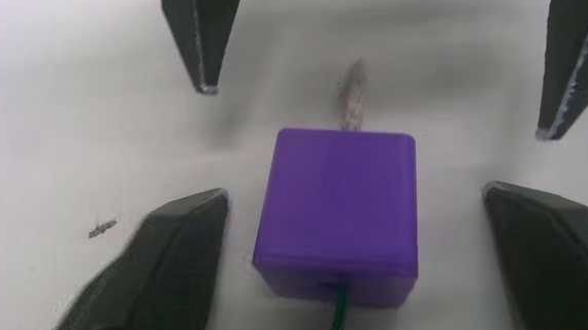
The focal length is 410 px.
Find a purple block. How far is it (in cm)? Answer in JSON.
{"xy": [337, 225], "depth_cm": 7.6}
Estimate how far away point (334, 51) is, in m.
0.128
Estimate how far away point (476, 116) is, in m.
0.112
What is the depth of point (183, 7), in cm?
8.3
